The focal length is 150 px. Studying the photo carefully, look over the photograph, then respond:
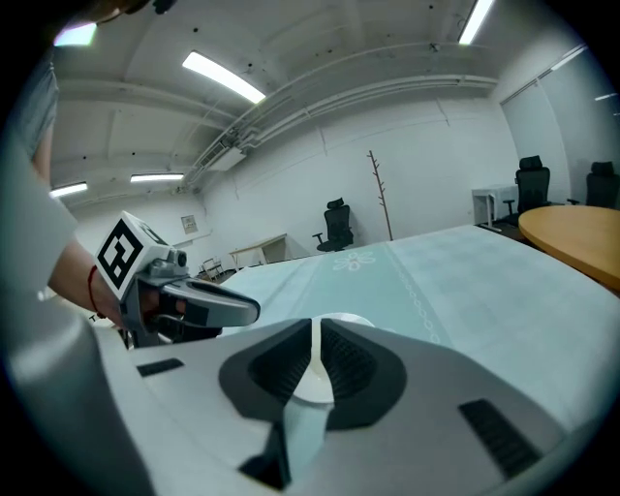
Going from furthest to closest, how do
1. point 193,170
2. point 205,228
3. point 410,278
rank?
point 205,228 > point 193,170 > point 410,278

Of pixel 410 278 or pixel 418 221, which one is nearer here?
pixel 410 278

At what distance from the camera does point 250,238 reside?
12.401ft

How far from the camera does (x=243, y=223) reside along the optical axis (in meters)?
3.743

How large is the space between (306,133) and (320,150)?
0.528 meters

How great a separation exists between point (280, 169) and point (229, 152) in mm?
1231

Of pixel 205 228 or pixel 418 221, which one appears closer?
pixel 418 221

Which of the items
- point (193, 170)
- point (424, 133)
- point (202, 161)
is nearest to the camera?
point (424, 133)

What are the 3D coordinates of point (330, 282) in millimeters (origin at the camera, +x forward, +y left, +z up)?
(398, -44, -97)

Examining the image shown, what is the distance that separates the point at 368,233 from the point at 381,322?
8.944ft

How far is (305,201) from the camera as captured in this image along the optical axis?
3.018 metres

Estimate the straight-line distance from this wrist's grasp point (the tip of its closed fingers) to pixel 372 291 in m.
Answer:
0.239

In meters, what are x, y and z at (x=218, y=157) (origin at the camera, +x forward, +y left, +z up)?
(2.715, 2.233, 2.086)

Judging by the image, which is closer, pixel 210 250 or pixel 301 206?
pixel 301 206

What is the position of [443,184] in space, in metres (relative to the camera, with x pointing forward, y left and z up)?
(2.035, -2.335, 1.145)

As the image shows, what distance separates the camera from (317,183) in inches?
111.72

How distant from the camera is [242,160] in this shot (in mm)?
3286

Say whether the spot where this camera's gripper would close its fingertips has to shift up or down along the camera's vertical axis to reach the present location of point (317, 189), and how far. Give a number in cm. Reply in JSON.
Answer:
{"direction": "up", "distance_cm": 123.7}

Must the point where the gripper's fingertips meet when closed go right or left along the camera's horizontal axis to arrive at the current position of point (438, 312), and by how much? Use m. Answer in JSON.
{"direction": "right", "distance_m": 0.202}

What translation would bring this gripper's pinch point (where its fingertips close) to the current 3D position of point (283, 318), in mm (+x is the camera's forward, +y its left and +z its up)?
(186, 61, -99)

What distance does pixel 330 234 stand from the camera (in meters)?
2.603

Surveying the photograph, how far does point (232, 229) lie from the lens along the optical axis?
3.957 metres

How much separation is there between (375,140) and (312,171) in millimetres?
1369

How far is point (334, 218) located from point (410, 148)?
6.392ft

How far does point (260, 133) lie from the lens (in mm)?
2477

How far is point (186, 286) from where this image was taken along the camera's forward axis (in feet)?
0.399

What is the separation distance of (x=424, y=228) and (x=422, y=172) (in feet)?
3.344
